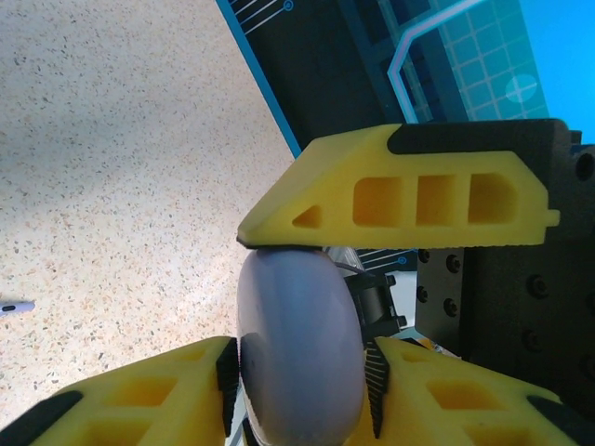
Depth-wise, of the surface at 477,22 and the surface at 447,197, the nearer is the surface at 447,197.
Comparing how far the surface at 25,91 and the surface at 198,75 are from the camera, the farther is the surface at 198,75.
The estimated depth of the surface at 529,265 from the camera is 9.9 cm.
